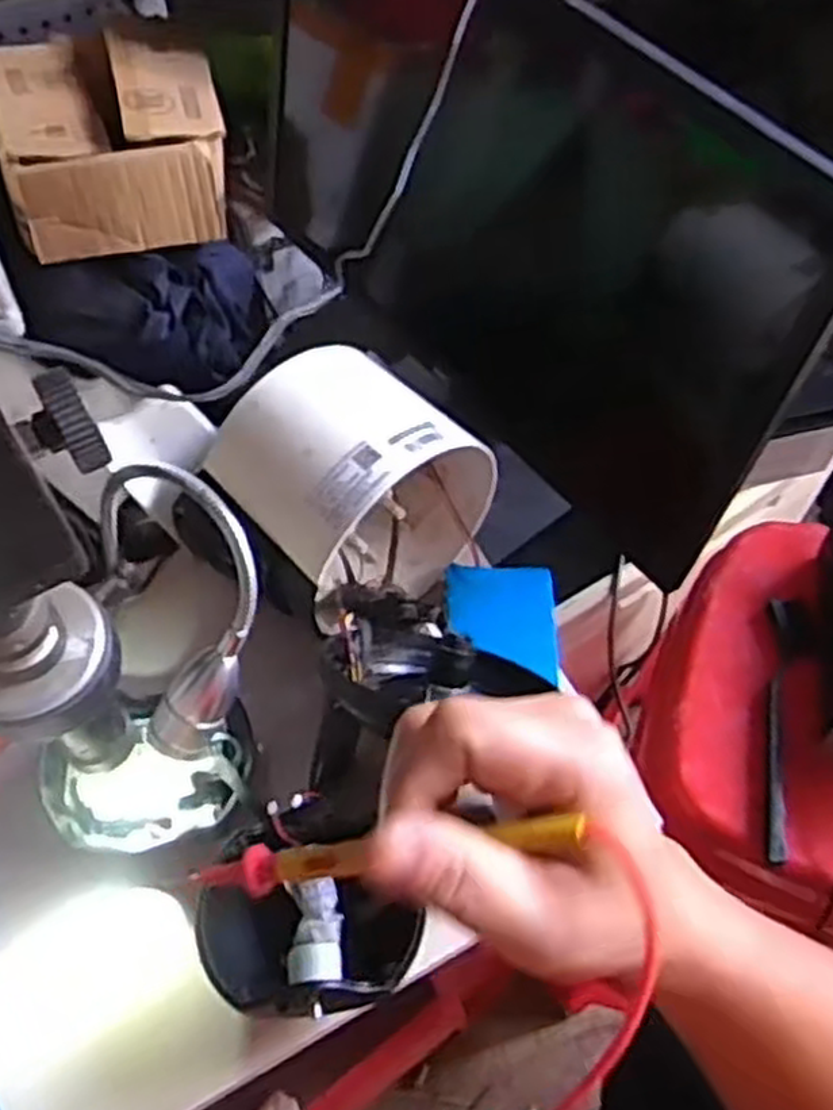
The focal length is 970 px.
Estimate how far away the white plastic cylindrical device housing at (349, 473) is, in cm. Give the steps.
Edge pixels: (268, 372), (441, 580)
Real size ≈ 15.9 cm
Apparent size = √((441 − 268)² + (580 − 372)²) = 271 px
Depth = focal length × real size / apparent size = 970 × 15.9 / 271 = 56.9 cm
